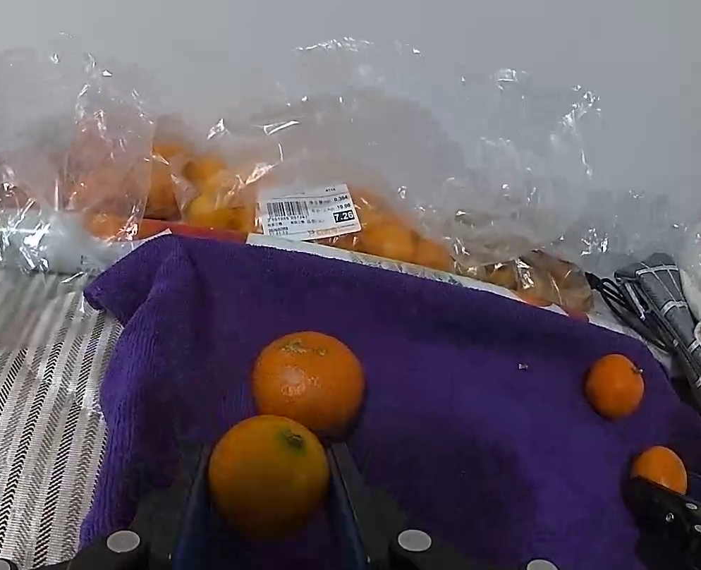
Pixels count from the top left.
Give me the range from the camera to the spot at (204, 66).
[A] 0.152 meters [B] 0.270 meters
B
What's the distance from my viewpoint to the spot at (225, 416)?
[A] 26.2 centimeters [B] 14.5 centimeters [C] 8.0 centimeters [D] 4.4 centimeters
B
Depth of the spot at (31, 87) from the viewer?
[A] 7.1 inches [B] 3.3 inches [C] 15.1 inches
A
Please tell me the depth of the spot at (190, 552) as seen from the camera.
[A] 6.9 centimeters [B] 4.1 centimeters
A
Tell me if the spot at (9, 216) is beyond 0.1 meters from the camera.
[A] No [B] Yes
B
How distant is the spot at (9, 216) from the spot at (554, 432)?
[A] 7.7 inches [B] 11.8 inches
B
